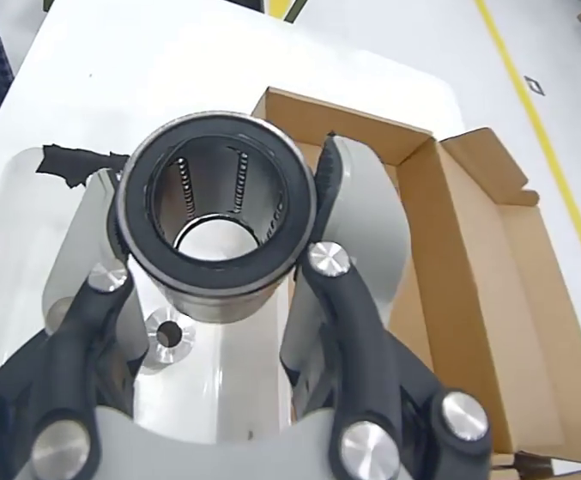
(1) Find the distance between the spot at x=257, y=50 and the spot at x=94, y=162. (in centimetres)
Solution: 32.4 cm.
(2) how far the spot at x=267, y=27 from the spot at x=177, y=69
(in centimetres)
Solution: 16.4 cm.
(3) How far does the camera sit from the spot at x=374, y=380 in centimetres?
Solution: 7.4 cm.
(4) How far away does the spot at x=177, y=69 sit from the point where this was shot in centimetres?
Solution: 43.8 cm.
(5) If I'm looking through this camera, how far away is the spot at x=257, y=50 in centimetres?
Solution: 50.4 cm.
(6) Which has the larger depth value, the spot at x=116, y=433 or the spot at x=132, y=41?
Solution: The spot at x=132, y=41.
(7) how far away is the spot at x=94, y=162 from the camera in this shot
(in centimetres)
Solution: 26.1 cm.
